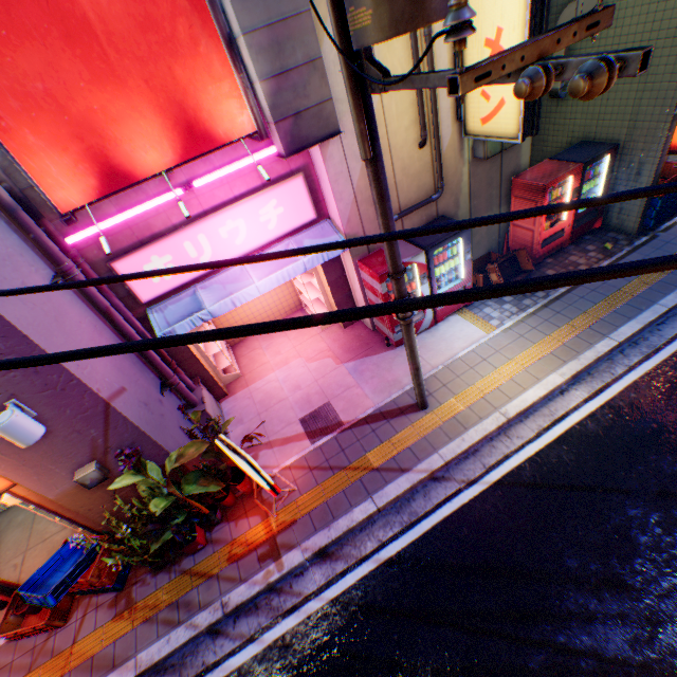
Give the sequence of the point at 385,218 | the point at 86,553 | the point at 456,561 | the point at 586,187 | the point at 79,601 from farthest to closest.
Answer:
1. the point at 586,187
2. the point at 79,601
3. the point at 86,553
4. the point at 456,561
5. the point at 385,218

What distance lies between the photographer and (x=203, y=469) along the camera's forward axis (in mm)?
5508

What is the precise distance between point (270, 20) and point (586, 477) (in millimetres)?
7834

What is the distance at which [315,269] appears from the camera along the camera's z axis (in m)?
8.21

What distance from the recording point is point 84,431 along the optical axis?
4633 millimetres

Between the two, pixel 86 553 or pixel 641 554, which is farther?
pixel 86 553

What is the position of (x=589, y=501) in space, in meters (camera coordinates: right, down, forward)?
(3.69, 2.40, 4.97)

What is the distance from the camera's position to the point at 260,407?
7.86m

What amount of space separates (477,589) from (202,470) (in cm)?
439

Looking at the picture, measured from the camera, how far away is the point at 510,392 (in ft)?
20.8

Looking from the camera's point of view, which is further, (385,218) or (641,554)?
(641,554)

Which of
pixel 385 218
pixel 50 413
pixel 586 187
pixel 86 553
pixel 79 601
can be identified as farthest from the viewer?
pixel 586 187

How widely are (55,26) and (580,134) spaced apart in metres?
10.4

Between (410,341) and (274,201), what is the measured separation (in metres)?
3.66

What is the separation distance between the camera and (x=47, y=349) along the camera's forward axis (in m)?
3.94

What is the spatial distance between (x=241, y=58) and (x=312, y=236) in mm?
2961

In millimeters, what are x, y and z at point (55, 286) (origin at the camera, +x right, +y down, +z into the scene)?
(-1517, -281, 1814)

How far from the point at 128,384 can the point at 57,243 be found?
7.60ft

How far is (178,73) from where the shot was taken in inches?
173

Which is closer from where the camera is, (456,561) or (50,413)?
(50,413)

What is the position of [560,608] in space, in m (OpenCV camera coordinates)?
(2.79, 3.40, 4.26)

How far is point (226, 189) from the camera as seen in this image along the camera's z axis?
6020mm

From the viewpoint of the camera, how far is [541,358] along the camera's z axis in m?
6.70
